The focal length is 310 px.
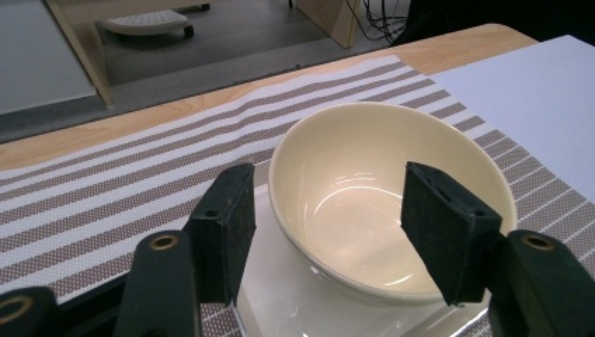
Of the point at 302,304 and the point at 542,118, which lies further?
the point at 542,118

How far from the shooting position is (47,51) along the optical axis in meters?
1.003

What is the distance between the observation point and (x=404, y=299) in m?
0.117

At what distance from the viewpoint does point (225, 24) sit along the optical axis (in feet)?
5.595

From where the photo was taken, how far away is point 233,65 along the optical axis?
1.443m

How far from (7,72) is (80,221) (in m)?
1.174

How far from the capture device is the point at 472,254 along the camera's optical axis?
0.219ft

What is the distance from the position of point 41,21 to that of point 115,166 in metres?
1.066

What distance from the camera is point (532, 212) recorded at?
0.225 meters

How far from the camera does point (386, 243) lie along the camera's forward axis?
0.666 feet

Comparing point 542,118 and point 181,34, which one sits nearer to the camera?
point 542,118

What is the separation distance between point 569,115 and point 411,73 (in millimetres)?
158

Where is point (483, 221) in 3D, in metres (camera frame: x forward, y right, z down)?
(0.066, 0.040, 0.011)

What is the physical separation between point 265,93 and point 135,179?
146mm

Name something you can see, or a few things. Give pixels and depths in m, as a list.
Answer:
- white square plate [281, 288]: 0.181 m
- cream bowl [351, 160]: 0.205 m

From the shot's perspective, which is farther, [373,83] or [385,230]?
[373,83]

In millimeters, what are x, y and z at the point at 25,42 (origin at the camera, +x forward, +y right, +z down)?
(961, -864, -399)

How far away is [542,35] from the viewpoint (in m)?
1.005
